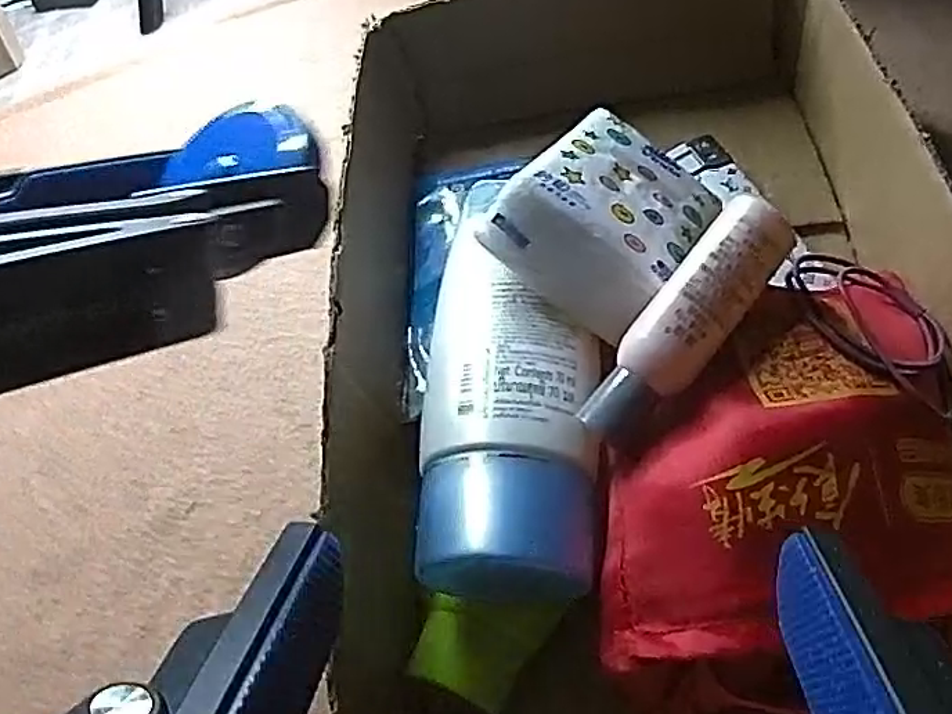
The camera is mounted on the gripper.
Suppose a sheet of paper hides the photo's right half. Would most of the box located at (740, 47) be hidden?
yes
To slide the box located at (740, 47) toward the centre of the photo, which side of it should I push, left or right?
right
